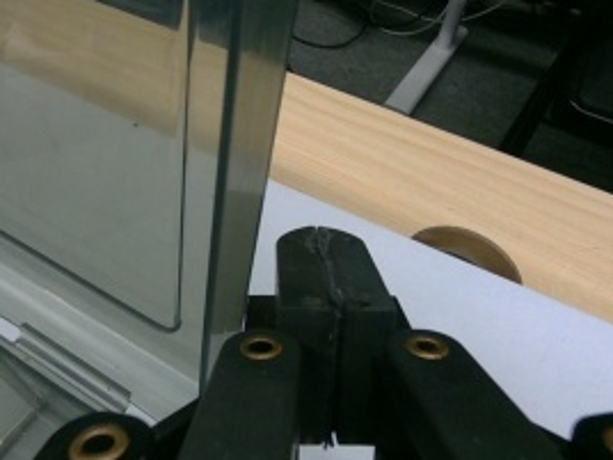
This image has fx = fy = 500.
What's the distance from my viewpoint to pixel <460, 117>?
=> 1318 millimetres
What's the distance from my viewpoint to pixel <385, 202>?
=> 230 millimetres
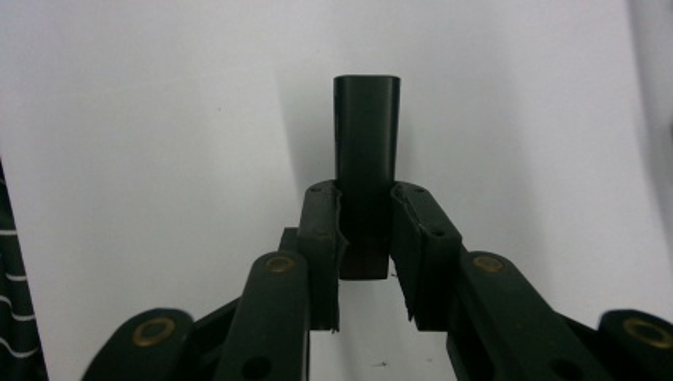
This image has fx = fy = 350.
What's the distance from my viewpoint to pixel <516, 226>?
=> 134 millimetres
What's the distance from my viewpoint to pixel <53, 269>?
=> 127 millimetres
